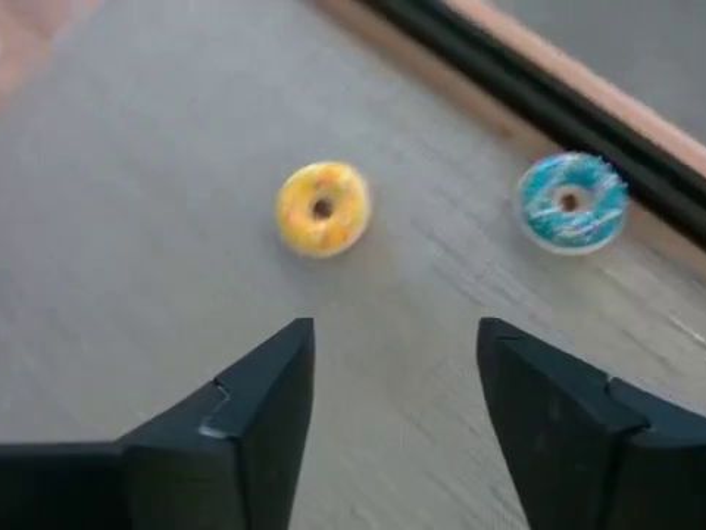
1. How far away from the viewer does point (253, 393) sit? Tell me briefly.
0.069 m, roughly.
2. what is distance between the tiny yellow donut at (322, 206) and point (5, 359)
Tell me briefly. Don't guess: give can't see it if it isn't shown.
roughly 0.214 m
